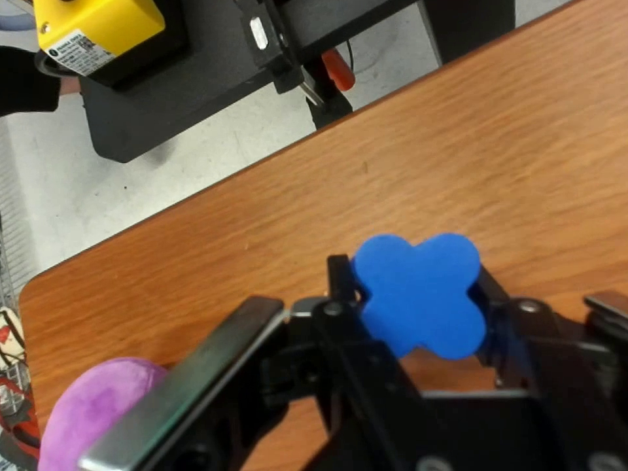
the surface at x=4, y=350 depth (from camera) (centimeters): 133
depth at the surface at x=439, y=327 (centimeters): 14
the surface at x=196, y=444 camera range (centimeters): 8
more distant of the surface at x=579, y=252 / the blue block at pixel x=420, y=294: surface at x=579, y=252
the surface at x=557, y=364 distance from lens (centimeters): 9
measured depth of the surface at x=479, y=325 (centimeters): 14
